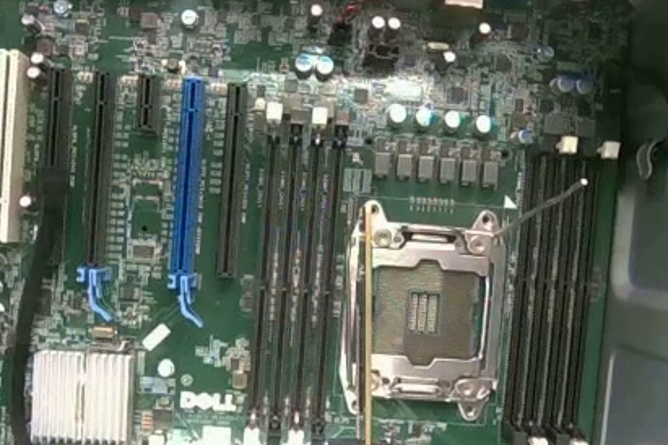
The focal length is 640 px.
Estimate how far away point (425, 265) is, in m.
0.307
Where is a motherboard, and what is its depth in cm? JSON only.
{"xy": [238, 127], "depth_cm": 29.9}
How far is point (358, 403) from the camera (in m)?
0.306
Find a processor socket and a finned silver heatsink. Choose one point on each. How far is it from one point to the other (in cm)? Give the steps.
Processor socket: at (436, 273), depth ≈ 30.8 cm
Finned silver heatsink: at (82, 387), depth ≈ 29.8 cm
Gap across the image ≈ 17.5 cm
Depth gap = 30.8 − 29.8 = 1.0 cm
Distance = √(gap across the image² + depth gap²) = √(17.5² + 1.0²) = 17.5 cm
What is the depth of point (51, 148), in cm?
29.1
